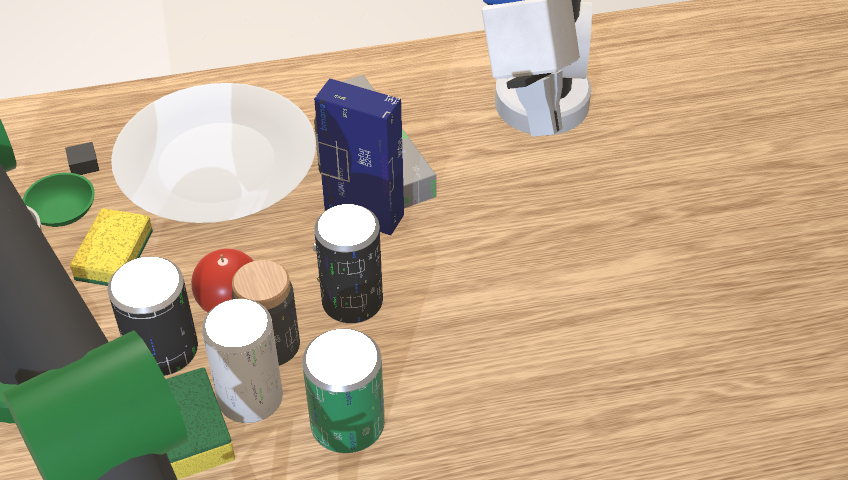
(1) Judging from the image, how far is the can located at (155, 310) from the plate located at (213, 152)? [centimeters]
Solution: ~35 centimetres.
(2) Could you estimate how far the surface at (186, 155) is from the camera? [centimeters]
Solution: ~149 centimetres.
(3) Let me check the distance from the surface at (769, 300) to the surface at (186, 359). [centimeters]
Solution: ~62 centimetres.
(4) The can located at (155, 310) vs the plate located at (213, 152): is the first one farther from the camera? Answer yes or no.
Solution: No.
